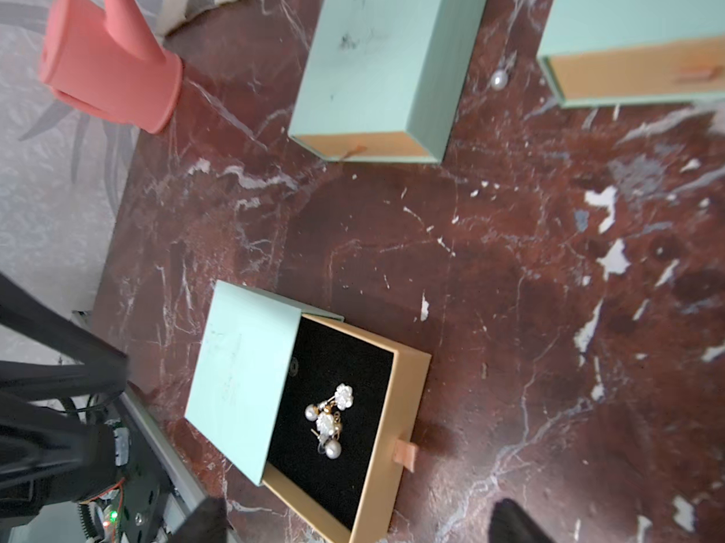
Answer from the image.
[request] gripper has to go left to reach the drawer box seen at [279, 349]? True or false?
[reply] True
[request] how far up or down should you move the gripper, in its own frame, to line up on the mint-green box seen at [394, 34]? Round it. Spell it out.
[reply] Up: eleven centimetres
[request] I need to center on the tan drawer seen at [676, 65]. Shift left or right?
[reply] Right
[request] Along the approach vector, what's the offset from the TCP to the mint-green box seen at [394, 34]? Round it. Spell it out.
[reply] Sixteen centimetres
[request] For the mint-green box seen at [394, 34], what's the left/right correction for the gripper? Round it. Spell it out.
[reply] Right: two centimetres
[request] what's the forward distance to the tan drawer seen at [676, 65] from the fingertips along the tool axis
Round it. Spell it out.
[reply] Eight centimetres
